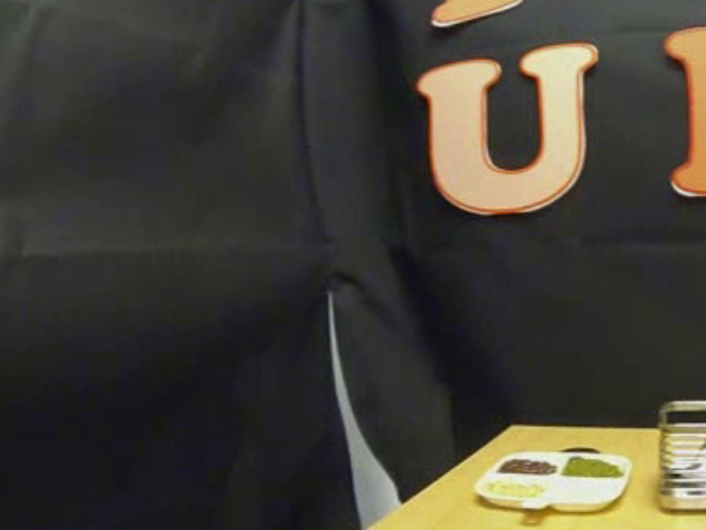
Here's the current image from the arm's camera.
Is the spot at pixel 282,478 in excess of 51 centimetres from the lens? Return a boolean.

True

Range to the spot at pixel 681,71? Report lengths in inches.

29.8

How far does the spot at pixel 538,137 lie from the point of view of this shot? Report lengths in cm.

89.4

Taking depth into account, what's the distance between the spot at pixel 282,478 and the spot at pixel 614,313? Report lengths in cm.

64.4

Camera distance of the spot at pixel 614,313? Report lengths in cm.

84.6

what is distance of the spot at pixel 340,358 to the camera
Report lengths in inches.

43.5

